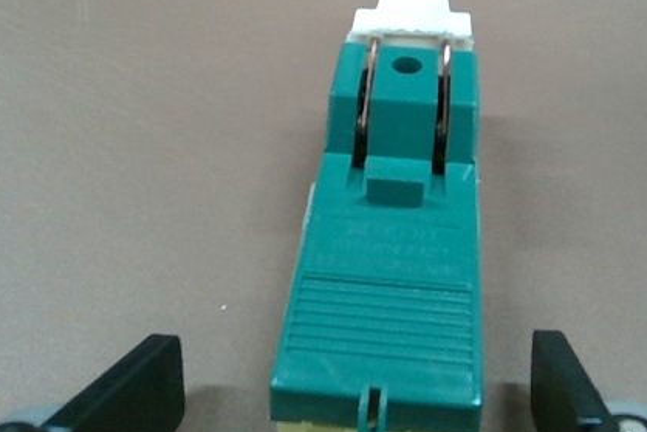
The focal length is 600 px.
sideways offset of the load switch from fingertips:
Right by 0.008 meters
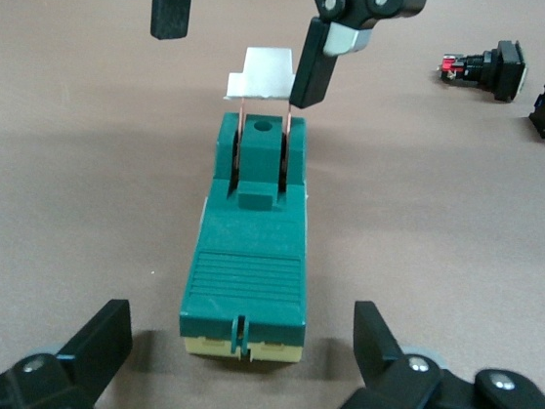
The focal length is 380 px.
sideways offset of the load switch at (249,258) from fingertips:
Right by 0.004 meters
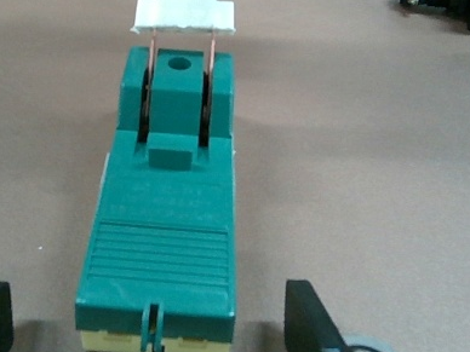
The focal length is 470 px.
sideways offset of the load switch at (164,226) from fingertips:
Right by 0.007 meters
